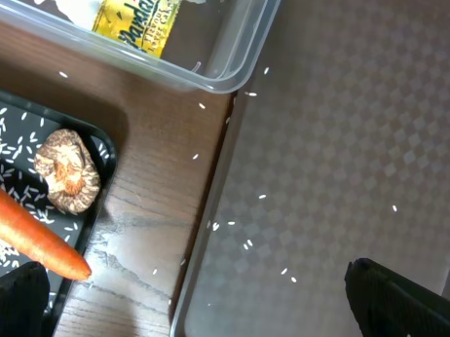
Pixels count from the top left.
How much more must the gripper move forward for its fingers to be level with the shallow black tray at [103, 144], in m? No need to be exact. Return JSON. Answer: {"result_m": 0.17}
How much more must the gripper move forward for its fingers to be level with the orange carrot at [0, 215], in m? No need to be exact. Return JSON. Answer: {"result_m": 0.10}
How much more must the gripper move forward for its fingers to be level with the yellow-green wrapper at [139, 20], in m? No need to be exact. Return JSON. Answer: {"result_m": 0.19}
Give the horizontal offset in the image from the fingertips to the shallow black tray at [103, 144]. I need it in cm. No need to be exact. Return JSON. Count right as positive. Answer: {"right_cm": -8}
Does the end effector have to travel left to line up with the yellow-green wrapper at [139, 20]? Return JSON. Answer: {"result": true}
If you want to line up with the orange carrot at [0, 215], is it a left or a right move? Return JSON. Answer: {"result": "left"}
